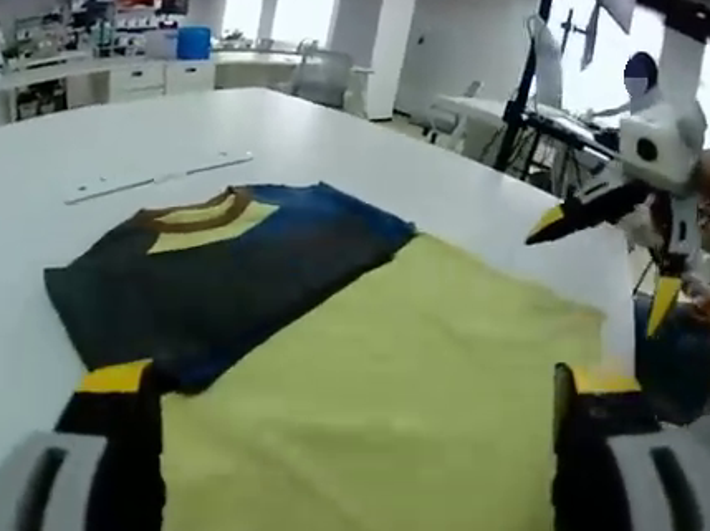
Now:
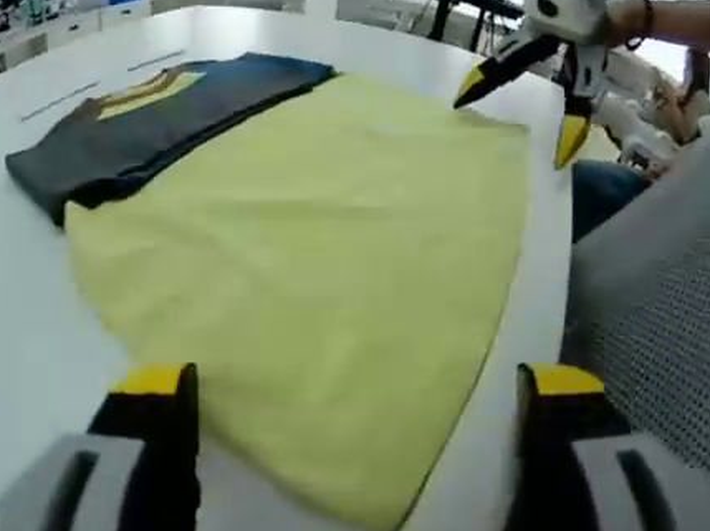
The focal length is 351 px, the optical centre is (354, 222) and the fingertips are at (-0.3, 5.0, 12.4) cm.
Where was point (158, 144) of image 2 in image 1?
[226, 324]
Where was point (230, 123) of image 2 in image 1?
[308, 303]
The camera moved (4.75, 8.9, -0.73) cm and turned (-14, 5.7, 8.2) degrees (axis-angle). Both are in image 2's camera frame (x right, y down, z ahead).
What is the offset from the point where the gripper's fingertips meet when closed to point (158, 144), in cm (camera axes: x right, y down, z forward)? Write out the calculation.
Match in image 1: (226, 324)
Lens distortion: too large to triangulate
Estimated depth ≈ 23.7 cm
Right of the camera ≈ -15.2 cm
Down from the camera ≈ -6.0 cm
Offset = (right, down, depth) - fingertips = (-15.2, -6.0, 23.7) - (-0.3, 5.0, 12.4) = (-14.9, -11.0, 11.3) cm
Between the fingers? no
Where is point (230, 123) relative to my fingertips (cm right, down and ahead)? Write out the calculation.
Match in image 1: (308, 303)
Lens distortion: too large to triangulate
Estimated depth ≈ 28.0 cm
Right of the camera ≈ -10.6 cm
Down from the camera ≈ -8.5 cm
Offset = (right, down, depth) - fingertips = (-10.6, -8.5, 28.0) - (-0.3, 5.0, 12.4) = (-10.3, -13.5, 15.6) cm
Between the fingers? no
